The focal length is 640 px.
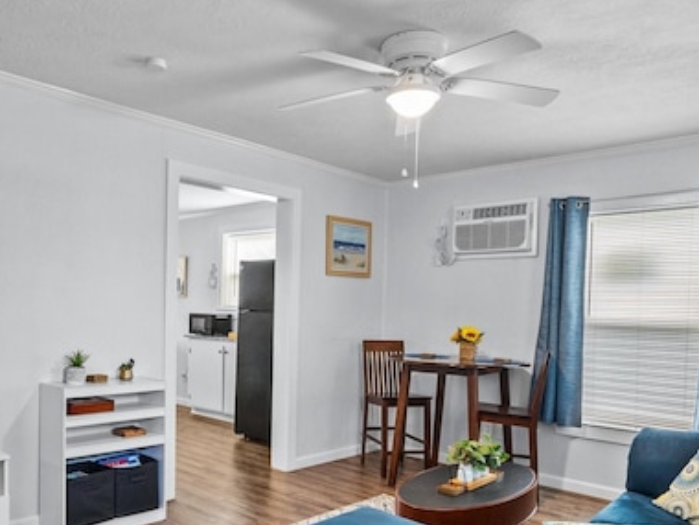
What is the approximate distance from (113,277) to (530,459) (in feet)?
10.0

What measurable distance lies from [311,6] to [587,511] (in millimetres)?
3470

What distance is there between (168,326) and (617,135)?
10.2 ft

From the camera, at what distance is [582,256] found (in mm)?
4782

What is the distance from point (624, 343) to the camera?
4.66m

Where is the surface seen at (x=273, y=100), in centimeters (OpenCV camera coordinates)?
(-44, -89, 365)

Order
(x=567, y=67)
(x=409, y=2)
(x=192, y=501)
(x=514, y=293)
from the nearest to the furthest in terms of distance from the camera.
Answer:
(x=409, y=2), (x=567, y=67), (x=192, y=501), (x=514, y=293)

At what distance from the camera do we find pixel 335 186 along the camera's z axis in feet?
17.6

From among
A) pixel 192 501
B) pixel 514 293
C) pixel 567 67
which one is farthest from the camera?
pixel 514 293

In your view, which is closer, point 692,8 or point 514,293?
point 692,8

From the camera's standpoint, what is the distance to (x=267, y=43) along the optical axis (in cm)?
289

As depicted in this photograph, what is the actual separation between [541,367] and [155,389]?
260 centimetres

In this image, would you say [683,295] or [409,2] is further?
[683,295]

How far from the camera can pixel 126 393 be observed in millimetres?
3463

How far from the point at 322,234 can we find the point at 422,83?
2594 mm

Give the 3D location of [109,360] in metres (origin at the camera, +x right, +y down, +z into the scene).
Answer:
(-1.44, 0.58, 3.65)

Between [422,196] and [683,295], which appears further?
[422,196]

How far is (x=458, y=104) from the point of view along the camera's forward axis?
3.75 metres

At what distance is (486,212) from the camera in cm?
529

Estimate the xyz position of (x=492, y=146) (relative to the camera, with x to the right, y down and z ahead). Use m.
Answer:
(0.95, -0.78, 4.67)

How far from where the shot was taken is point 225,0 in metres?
2.52

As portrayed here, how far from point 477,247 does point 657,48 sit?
2390 millimetres

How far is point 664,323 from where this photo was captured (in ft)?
14.8
